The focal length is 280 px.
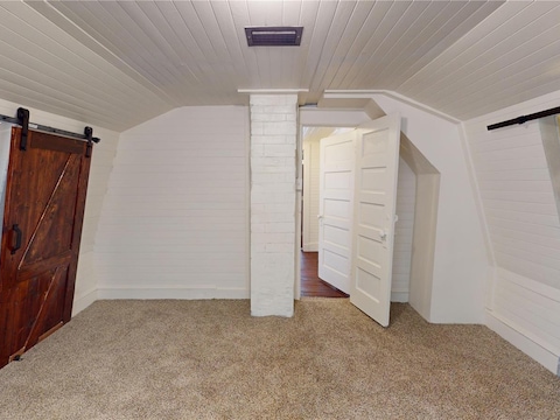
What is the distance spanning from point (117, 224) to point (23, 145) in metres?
1.41

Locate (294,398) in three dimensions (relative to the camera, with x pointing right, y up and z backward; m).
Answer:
(0.09, -1.19, -1.81)

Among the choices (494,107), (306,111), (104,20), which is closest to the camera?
(104,20)

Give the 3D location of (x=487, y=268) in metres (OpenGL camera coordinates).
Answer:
(1.97, -0.56, -2.79)

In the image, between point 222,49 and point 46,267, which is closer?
point 222,49

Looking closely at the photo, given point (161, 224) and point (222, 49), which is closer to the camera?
point (222, 49)

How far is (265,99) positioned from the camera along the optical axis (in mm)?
2717

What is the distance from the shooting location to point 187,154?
315 cm

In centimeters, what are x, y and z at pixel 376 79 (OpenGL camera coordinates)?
(79, 108, -239)

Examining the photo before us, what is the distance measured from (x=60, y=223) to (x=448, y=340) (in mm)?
3530

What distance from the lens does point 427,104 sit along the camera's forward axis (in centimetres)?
260

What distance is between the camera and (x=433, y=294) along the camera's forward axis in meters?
2.82

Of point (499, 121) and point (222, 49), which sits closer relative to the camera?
point (222, 49)

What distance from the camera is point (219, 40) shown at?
1.71 m

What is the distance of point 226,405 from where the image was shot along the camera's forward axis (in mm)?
1746

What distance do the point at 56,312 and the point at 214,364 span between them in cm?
159

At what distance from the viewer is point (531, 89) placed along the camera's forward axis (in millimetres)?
1789

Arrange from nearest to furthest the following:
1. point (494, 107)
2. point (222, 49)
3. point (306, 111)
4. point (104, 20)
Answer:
point (104, 20)
point (222, 49)
point (494, 107)
point (306, 111)

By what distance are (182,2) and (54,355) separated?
264 centimetres

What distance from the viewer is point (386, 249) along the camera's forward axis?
269cm

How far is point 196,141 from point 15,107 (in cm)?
154

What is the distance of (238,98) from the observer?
113 inches

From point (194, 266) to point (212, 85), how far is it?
1.96 metres
